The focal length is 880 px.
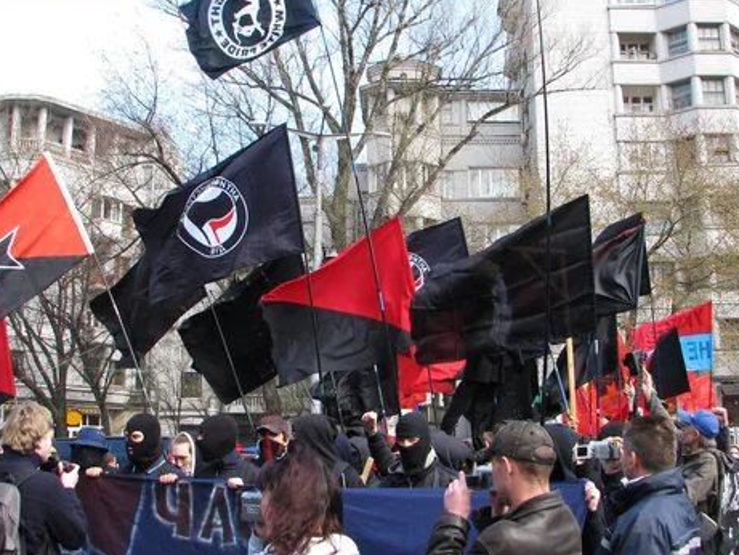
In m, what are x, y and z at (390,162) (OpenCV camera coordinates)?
(0.63, -3.44, 26.23)

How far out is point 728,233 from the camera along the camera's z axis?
28.0 m

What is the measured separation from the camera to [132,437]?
645 centimetres

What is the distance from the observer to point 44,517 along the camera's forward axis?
4493 millimetres

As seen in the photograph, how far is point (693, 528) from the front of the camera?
359cm

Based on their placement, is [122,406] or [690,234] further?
[122,406]

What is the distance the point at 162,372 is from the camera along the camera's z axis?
37.5 metres

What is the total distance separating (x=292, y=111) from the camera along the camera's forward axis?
2441cm

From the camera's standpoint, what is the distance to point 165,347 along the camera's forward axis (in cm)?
3525

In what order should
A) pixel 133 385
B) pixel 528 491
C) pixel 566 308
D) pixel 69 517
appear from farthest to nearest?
pixel 133 385, pixel 566 308, pixel 69 517, pixel 528 491

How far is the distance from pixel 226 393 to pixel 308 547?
21.5ft

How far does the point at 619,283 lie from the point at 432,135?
61.3 feet

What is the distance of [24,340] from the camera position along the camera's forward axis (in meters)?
25.5

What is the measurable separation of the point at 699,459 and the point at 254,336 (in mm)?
4635

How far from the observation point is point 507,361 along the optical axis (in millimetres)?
7549

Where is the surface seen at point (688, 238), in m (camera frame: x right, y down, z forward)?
(10.60, -1.31, 29.06)

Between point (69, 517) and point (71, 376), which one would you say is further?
point (71, 376)

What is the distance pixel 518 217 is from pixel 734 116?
16.8 m

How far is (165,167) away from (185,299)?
17.0 m

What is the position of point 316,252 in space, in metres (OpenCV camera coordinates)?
(-1.19, -0.56, 19.65)

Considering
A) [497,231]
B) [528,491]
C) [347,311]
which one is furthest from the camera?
[497,231]

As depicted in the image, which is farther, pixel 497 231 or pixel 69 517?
pixel 497 231

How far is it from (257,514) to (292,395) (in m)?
28.5
